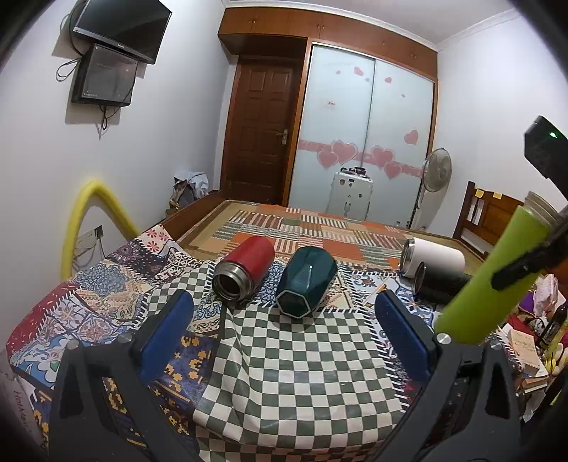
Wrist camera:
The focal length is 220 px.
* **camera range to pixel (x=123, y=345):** 5.5 cm
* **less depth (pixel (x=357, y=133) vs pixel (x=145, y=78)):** pixel (x=145, y=78)
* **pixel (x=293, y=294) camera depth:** 24.0 cm
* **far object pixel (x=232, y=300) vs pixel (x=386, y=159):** pixel (x=386, y=159)
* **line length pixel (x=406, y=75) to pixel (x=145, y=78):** 244.1 cm
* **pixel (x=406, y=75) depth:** 165.1 cm
